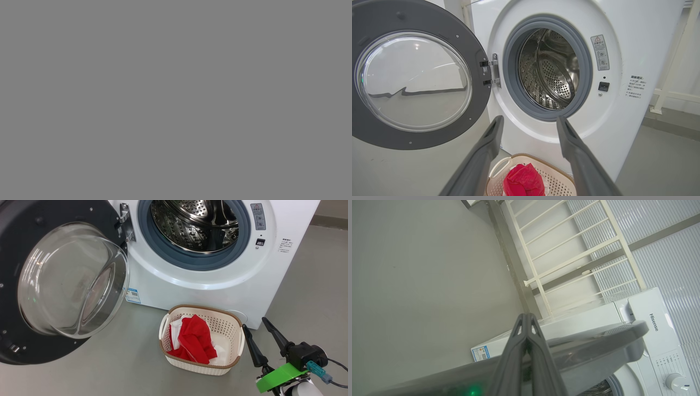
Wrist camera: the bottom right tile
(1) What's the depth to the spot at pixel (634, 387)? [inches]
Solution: 10.9
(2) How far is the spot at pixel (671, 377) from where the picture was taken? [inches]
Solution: 10.0
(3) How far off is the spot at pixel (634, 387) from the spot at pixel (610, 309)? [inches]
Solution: 6.9
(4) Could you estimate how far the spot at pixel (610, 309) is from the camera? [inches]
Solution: 11.1
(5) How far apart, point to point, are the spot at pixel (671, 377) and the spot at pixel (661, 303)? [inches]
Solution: 6.0
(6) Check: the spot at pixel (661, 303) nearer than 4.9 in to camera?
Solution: no
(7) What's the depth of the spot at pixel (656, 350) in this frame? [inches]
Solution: 10.4
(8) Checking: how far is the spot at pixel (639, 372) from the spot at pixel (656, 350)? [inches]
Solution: 2.3
